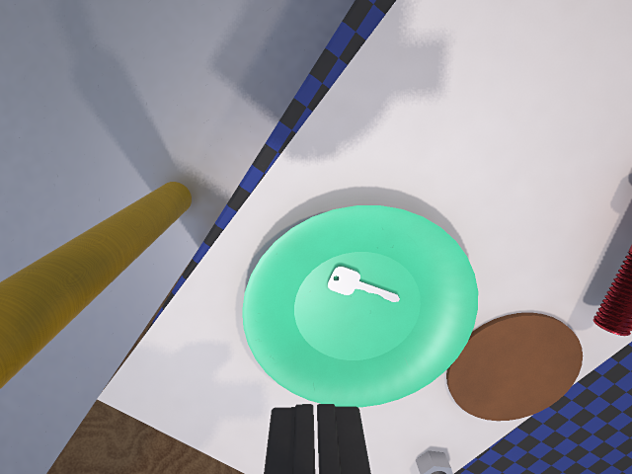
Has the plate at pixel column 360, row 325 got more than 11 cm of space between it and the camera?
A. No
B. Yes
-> B.
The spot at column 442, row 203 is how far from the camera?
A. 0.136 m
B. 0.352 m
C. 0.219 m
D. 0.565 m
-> C.
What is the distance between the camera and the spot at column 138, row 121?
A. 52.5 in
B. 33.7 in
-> B.
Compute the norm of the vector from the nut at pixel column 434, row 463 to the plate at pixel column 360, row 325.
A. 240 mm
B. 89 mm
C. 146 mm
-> C.
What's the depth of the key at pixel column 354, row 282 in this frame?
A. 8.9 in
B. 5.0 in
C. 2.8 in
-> A.
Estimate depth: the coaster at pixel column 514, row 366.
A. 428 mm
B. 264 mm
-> B.
